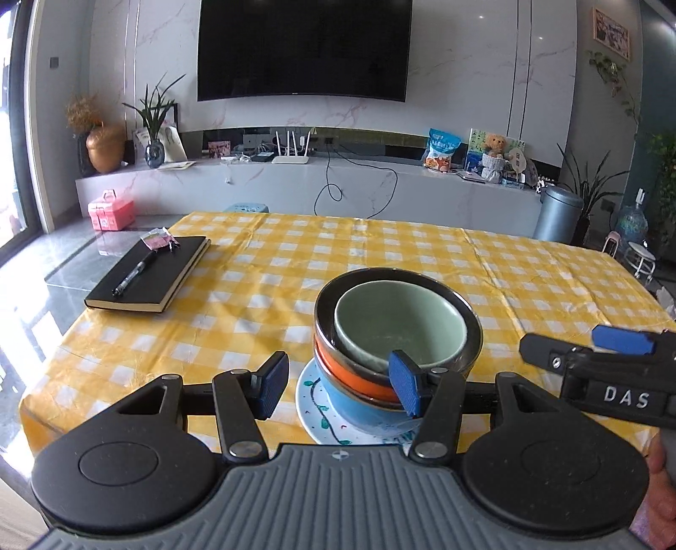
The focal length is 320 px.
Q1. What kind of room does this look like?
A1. It looks like a living room with a big TV on the wall.

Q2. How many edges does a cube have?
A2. Twelve edges

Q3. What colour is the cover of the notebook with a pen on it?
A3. The notebook's cover is black.

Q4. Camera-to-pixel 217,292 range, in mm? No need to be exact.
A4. approximately 404 mm

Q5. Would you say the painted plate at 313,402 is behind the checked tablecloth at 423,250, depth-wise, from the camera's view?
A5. no

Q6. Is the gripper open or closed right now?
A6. The gripper is open, with a gap between its two fingers.

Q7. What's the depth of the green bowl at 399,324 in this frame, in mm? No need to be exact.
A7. approximately 242 mm

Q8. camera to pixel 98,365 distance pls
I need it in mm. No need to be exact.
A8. approximately 270 mm

